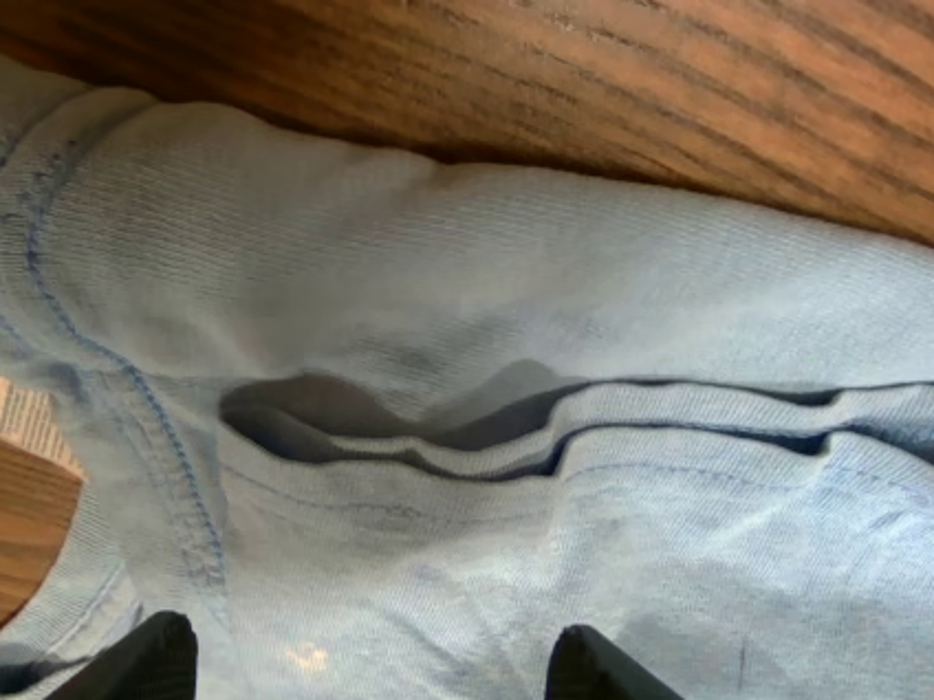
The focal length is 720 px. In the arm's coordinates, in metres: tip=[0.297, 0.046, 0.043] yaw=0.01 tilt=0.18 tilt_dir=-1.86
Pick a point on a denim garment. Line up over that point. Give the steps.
Denim garment: pixel (485, 403)
Going straight down, the gripper lands at: (384, 453)
Gap right in the image ~ 0.018 m
Gap up in the image ~ 0.010 m
Image right, in the arm's axes = (cos(yaw), sin(yaw)) = (cos(0.01), sin(0.01)) = (1.000, 0.010)
Image up, in the arm's axes = (-sin(yaw), cos(yaw)) = (-0.010, 1.000)
Move = gap right * image right + gap up * image up = 0.018 * (1.000, 0.010) + 0.010 * (-0.010, 1.000) = (0.018, 0.010) m
Target = tip + move = (0.297, 0.046) + (0.018, 0.010) = (0.315, 0.056) m
Length of the move = sqrt(0.018**2 + 0.010**2) = 0.021 m
Already lined up (within 0.02 m)? 0.021 >= 0.02, so no
